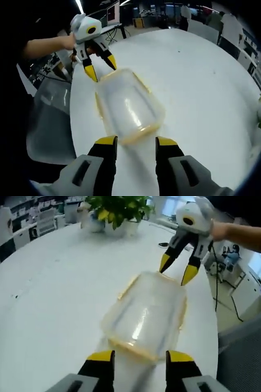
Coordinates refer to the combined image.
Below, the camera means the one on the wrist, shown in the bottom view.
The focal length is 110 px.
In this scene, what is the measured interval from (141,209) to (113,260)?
355 millimetres

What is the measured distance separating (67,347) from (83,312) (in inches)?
3.26

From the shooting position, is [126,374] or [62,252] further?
[62,252]

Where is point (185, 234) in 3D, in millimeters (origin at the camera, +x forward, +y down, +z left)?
(213, -145, -126)

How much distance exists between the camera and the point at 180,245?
8.92 inches

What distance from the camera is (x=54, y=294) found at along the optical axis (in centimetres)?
24.5

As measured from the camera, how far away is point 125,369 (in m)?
0.159

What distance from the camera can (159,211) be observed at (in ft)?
13.283

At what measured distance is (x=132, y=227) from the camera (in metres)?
0.524

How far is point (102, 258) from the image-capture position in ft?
1.286

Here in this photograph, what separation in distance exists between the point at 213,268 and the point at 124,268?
10.285 ft

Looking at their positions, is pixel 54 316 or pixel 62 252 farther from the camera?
pixel 62 252

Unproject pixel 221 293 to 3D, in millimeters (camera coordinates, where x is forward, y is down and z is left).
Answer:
(1983, -46, -2142)

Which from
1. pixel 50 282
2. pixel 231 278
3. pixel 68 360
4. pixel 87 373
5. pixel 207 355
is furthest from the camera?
pixel 231 278

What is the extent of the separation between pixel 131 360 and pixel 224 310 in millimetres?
2360

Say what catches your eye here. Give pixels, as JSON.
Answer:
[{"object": "white table", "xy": [37, 300]}]

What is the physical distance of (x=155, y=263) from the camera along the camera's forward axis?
434mm

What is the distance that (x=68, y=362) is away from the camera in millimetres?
147
